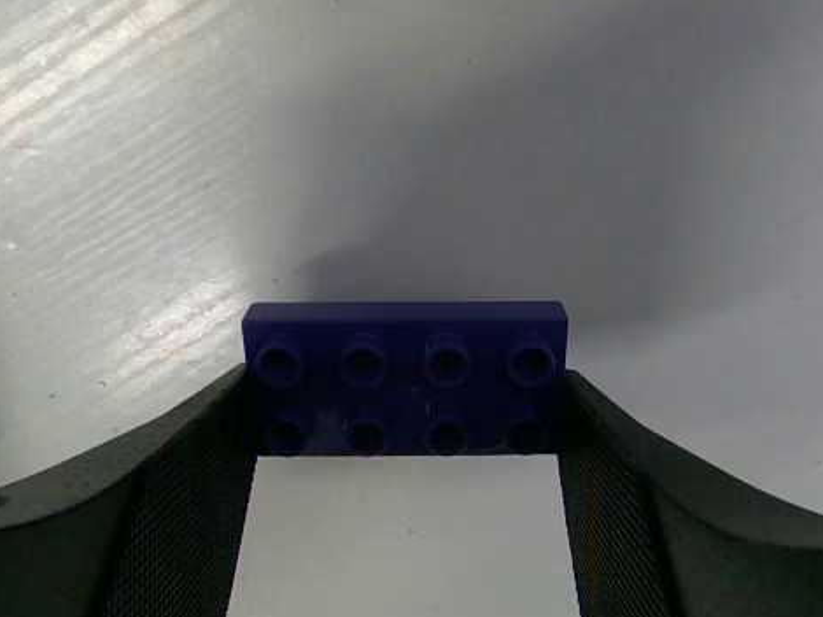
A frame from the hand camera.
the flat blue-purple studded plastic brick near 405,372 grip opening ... 3.1 cm.
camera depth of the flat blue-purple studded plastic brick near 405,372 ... 13.2 cm.
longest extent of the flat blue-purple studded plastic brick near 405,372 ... 6.0 cm.
